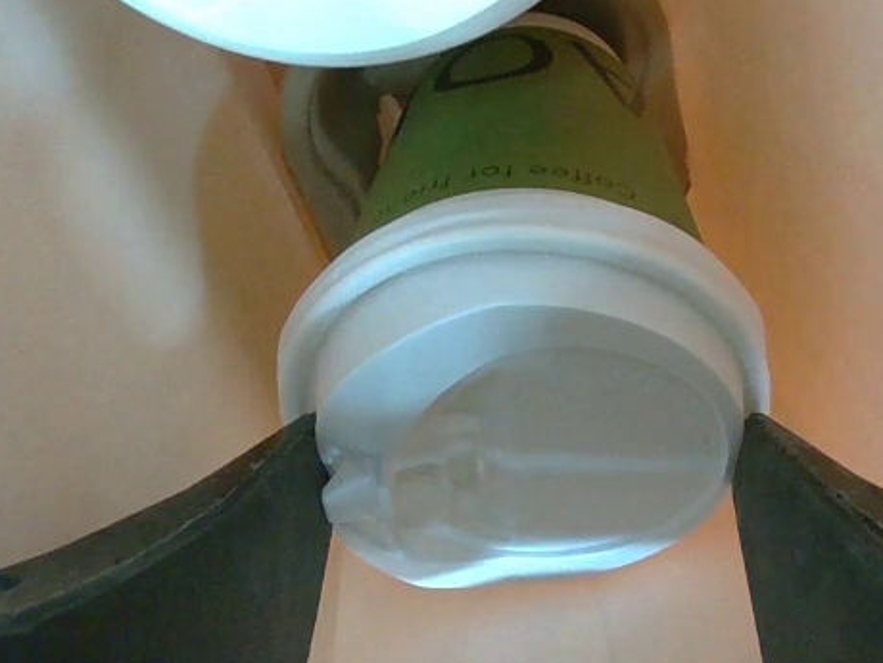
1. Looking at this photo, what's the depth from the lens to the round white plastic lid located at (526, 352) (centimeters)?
Approx. 12.3 cm.
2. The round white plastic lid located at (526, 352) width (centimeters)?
Approx. 8.2 cm.
